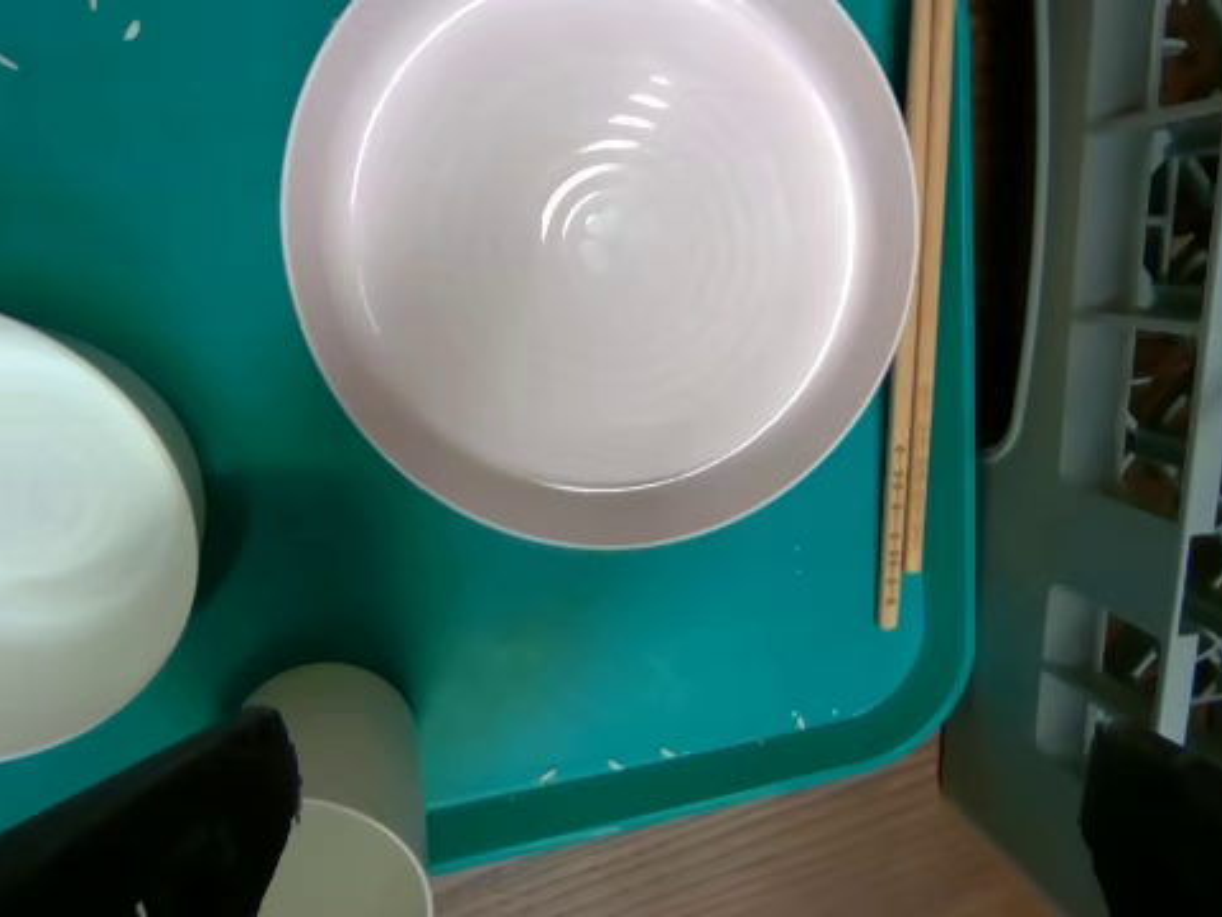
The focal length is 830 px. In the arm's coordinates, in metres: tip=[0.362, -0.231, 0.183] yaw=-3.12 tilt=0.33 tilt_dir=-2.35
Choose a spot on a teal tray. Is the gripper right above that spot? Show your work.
Teal tray: at (82, 169)
Where the gripper would land: (555, 440)
Offset right in the picture ~ -0.125 m
Offset up in the picture ~ 0.079 m
Picture right, in the arm's axes = (cos(yaw), sin(yaw)) = (cos(-3.12), sin(-3.12)) = (-1.000, -0.022)
Picture up, in the arm's axes = (-sin(yaw), cos(yaw)) = (0.022, -1.000)
Move = offset right * picture right + offset up * picture up = -0.125 * (-1.000, -0.022) + 0.079 * (0.022, -1.000) = (0.127, -0.076) m
Goal = tip + move = (0.362, -0.231) + (0.127, -0.076) = (0.489, -0.307) m
Distance to move = sqrt(0.127**2 + (-0.076)**2) = 0.148 m
Lined up (within 0.02 m)? 0.148 >= 0.02, so no
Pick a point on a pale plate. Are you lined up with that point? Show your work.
Pale plate: at (602, 187)
Where the gripper would land: (555, 440)
Offset right in the picture ~ 0.017 m
Offset up in the picture ~ 0.079 m
Picture right, in the arm's axes = (cos(yaw), sin(yaw)) = (cos(-3.12), sin(-3.12)) = (-1.000, -0.022)
Picture up, in the arm's axes = (-sin(yaw), cos(yaw)) = (0.022, -1.000)
Move = offset right * picture right + offset up * picture up = 0.017 * (-1.000, -0.022) + 0.079 * (0.022, -1.000) = (-0.015, -0.079) m
Goal = tip + move = (0.362, -0.231) + (-0.015, -0.079) = (0.347, -0.310) m
Distance to move = sqrt((-0.015)**2 + (-0.079)**2) = 0.080 m
Lined up (within 0.02 m)? 0.080 >= 0.02, so no
